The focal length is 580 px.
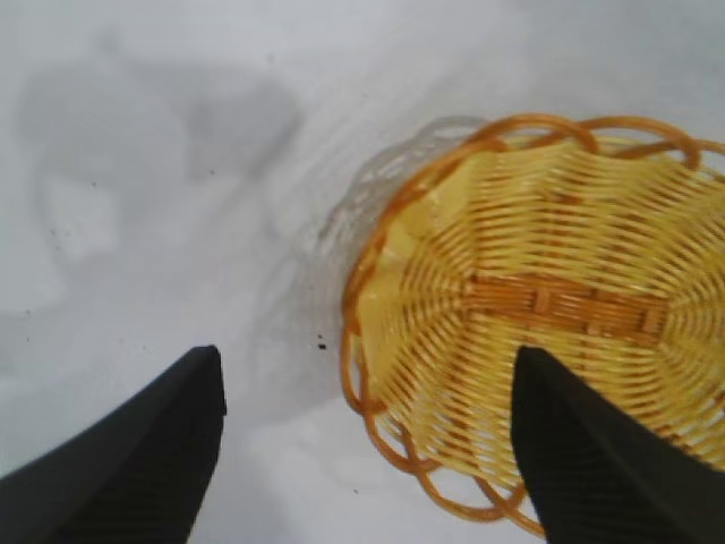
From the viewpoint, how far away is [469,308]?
18.9cm

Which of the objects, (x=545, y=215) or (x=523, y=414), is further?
(x=545, y=215)

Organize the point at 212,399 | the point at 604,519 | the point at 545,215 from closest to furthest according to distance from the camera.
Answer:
the point at 604,519, the point at 212,399, the point at 545,215

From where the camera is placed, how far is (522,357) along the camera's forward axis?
0.115 meters

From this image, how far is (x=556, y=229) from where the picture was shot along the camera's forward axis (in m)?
0.184

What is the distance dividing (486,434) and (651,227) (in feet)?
0.279

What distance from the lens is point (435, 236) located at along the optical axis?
0.178m

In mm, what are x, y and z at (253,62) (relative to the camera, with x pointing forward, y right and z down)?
(187, -37, -62)

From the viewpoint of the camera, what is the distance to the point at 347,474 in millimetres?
220

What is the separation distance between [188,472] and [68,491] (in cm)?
2.4

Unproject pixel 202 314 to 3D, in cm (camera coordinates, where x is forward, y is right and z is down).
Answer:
(20.2, -5.8, 2.0)

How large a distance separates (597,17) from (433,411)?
139 mm

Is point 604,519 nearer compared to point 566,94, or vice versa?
point 604,519

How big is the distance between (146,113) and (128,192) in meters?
0.026

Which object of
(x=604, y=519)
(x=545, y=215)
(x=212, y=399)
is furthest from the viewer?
(x=545, y=215)

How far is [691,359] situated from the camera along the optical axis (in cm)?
19.9

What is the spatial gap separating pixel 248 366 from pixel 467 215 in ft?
0.305

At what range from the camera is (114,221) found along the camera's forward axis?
0.193m

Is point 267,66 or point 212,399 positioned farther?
point 267,66

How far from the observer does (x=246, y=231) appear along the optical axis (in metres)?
0.196

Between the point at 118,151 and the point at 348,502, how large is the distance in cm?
15.0

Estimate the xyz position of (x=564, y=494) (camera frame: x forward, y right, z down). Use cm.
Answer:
(8.7, 2.9, 3.5)

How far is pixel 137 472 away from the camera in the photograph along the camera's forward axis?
0.251 ft
